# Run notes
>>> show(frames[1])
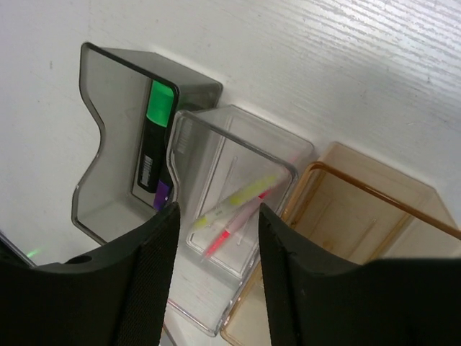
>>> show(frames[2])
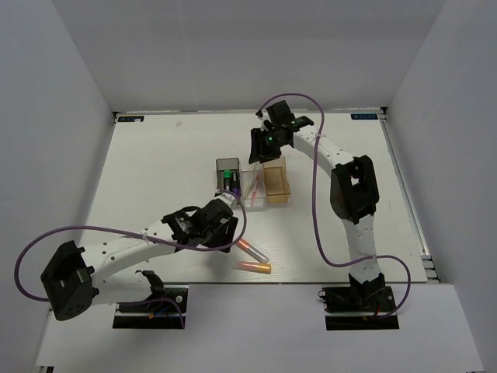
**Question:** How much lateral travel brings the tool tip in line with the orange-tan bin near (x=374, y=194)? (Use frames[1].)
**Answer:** Approximately 7.4cm right.

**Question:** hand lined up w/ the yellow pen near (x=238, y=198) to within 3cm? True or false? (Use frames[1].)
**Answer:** False.

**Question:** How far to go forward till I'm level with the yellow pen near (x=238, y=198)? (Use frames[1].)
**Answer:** I'd say 5.9cm.

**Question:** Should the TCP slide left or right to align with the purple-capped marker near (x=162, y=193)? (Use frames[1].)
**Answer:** Left.

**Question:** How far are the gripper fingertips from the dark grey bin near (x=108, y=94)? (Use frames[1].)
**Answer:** It's 13.6cm.

